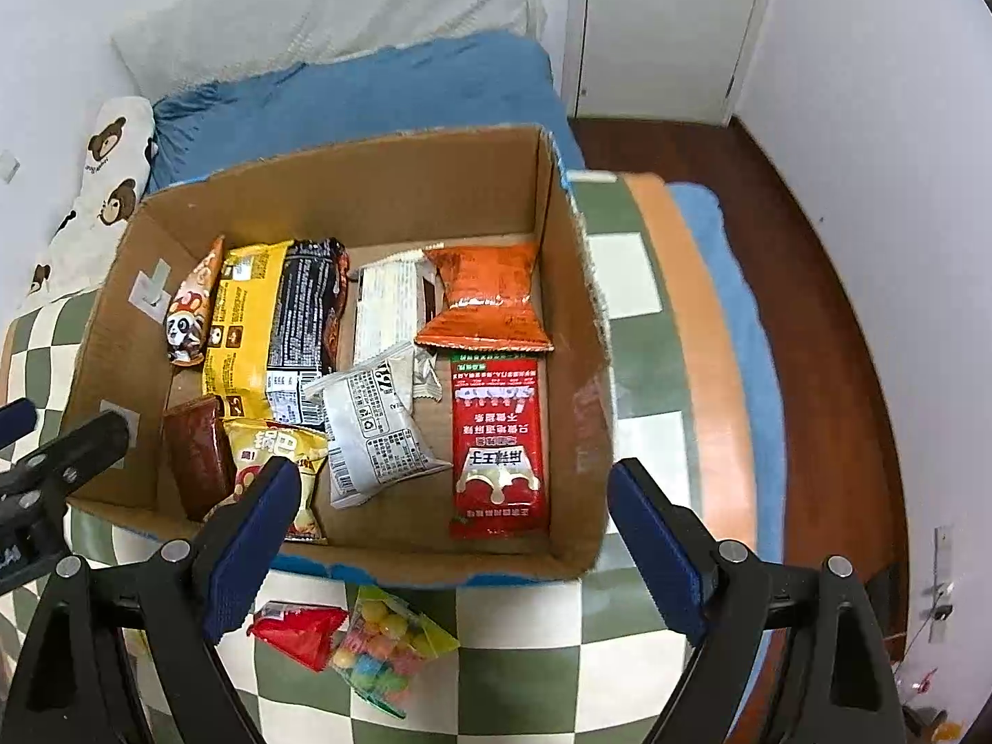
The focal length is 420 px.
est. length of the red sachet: 0.109 m.
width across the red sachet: 0.054 m.
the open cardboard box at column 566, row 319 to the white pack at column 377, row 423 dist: 0.121 m.
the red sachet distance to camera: 0.242 m.
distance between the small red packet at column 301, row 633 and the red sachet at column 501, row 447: 0.185 m.
